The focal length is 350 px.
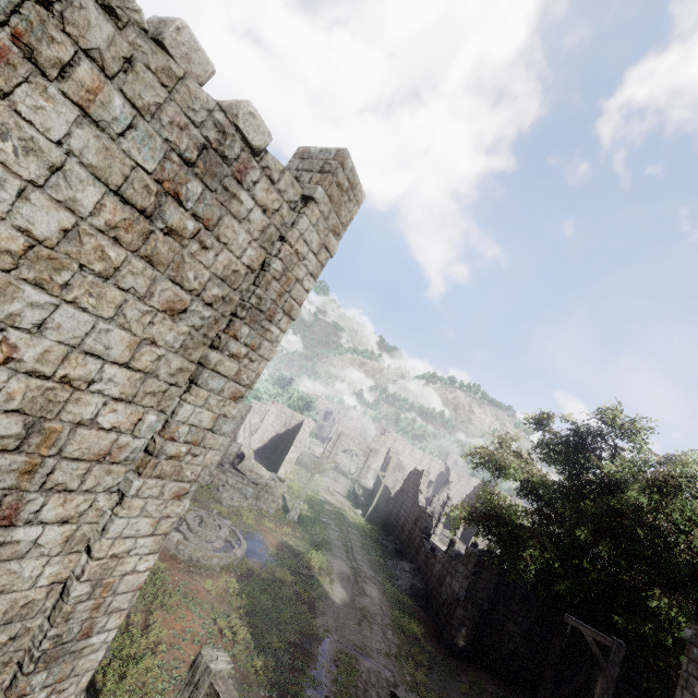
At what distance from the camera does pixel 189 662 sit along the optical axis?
9398mm

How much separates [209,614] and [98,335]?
11.2 meters

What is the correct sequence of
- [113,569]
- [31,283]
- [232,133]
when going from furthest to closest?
[113,569] > [232,133] > [31,283]

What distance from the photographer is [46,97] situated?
3.52 meters

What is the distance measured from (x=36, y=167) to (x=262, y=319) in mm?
3630

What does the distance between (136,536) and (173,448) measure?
1.55 metres

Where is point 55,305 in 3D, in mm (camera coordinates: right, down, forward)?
(-3500, -513, 4156)

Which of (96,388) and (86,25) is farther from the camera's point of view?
(96,388)

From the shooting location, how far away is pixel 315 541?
70.5ft

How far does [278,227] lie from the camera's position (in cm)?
652

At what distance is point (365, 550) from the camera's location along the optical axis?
24969 millimetres

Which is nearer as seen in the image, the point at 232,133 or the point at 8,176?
the point at 8,176

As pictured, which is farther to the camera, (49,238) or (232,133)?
(232,133)

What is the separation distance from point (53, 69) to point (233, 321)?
12.0 ft

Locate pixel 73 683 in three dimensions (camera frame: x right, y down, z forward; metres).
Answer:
(-4.49, 5.45, 5.69)

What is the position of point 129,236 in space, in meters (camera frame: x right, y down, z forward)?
(-2.86, -1.47, 4.55)

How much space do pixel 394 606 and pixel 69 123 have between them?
22.6 m

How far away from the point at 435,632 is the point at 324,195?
2178cm

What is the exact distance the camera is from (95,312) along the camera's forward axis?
4.53 m

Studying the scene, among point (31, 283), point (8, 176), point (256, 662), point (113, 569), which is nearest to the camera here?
point (8, 176)

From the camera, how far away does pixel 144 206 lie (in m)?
4.57

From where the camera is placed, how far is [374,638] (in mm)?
14664

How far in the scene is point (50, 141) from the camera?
3648mm
